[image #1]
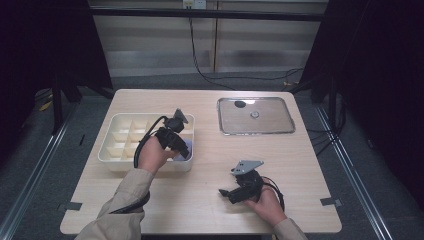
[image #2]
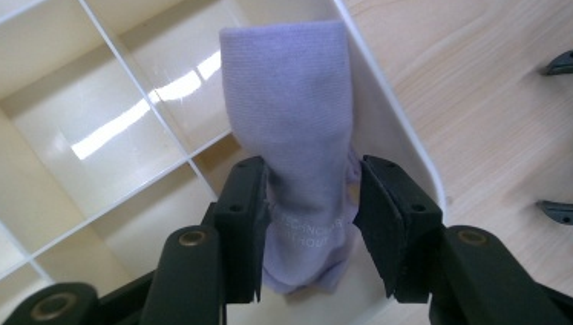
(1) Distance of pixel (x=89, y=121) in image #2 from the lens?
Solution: about 5.7 inches
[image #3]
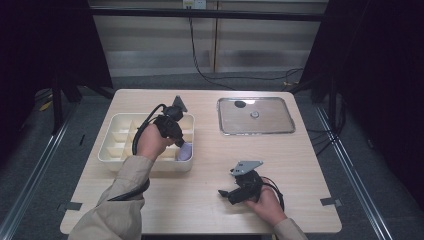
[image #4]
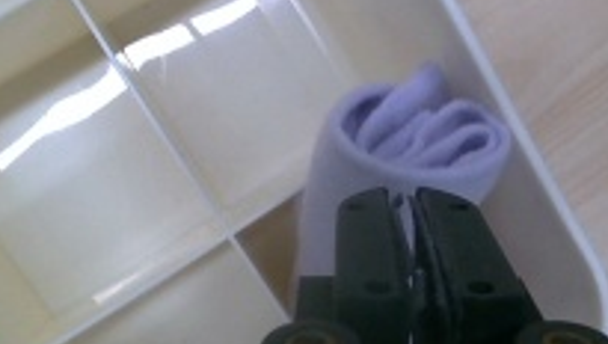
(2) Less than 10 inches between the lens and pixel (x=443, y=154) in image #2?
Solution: yes
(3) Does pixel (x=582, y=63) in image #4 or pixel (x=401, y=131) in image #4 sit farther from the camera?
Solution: pixel (x=582, y=63) in image #4
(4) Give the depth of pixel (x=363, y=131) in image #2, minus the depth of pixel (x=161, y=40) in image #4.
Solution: -3.0 inches
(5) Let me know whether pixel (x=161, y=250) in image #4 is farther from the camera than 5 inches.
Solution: yes
